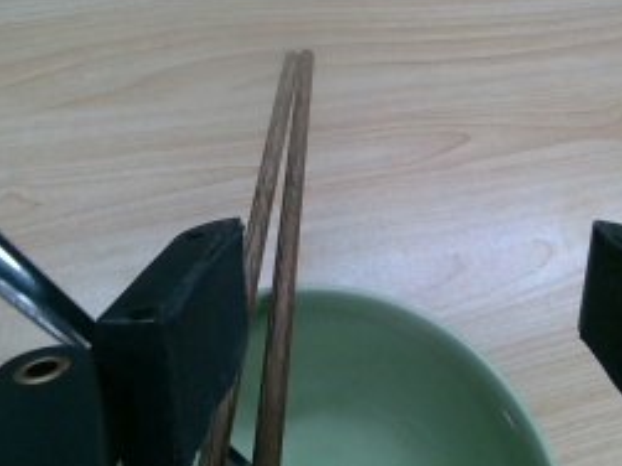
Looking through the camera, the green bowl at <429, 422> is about 156 mm away.
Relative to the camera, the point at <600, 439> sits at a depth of 191 mm.
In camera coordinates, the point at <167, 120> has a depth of 251 mm.
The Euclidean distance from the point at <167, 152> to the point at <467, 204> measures 135 mm.
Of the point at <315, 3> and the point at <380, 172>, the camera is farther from the point at <315, 3>.
